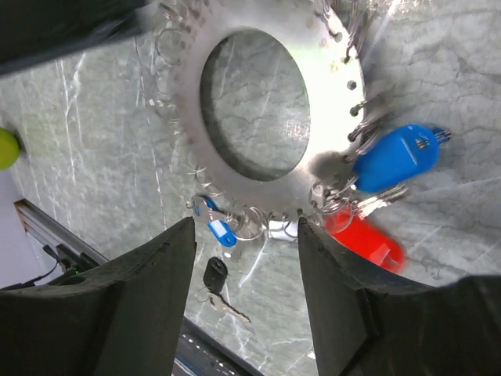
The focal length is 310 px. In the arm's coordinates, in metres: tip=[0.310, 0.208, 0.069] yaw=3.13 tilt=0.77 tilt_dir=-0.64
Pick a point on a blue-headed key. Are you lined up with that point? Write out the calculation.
Blue-headed key: at (408, 152)
Spot straight below the gripper: (300, 187)
Error right in the picture ≈ 0.057 m
Error up in the picture ≈ 0.037 m
Picture right, in the arm's axes = (cos(yaw), sin(yaw)) = (cos(3.13), sin(3.13)) = (-1.000, 0.012)
Picture up, in the arm's axes = (-sin(yaw), cos(yaw)) = (-0.012, -1.000)
Move = error right × picture right + error up × picture up = 0.057 × (-1.000, 0.012) + 0.037 × (-0.012, -1.000) = (-0.057, -0.036) m
Goal = tip + move = (0.310, 0.208) + (-0.057, -0.036) = (0.253, 0.172) m
Distance to move = √((-0.057)² + (-0.036)²) = 0.067 m
Lined up (within 0.02 m)? 0.067 ≥ 0.02, so no
